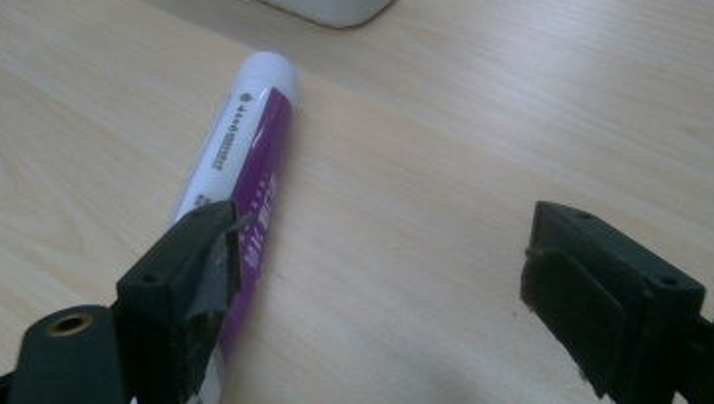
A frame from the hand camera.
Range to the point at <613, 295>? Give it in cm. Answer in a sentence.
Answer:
The depth of the point at <613, 295> is 7.2 cm.
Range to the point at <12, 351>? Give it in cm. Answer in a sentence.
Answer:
The depth of the point at <12, 351> is 13.7 cm.
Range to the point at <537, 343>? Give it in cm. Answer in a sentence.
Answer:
The depth of the point at <537, 343> is 14.3 cm.
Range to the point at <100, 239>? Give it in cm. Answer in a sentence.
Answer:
The depth of the point at <100, 239> is 16.2 cm.
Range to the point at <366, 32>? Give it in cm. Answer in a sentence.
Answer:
The depth of the point at <366, 32> is 24.2 cm.
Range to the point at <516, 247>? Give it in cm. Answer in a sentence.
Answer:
The depth of the point at <516, 247> is 16.4 cm.
